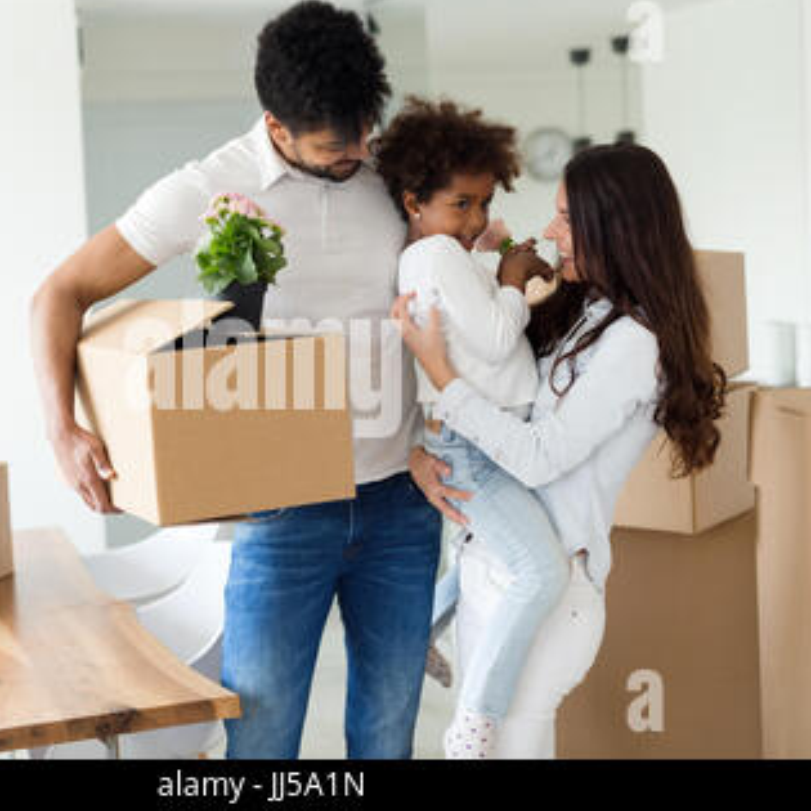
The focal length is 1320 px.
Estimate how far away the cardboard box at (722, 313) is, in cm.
246.9
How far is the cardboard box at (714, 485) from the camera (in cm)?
242.8
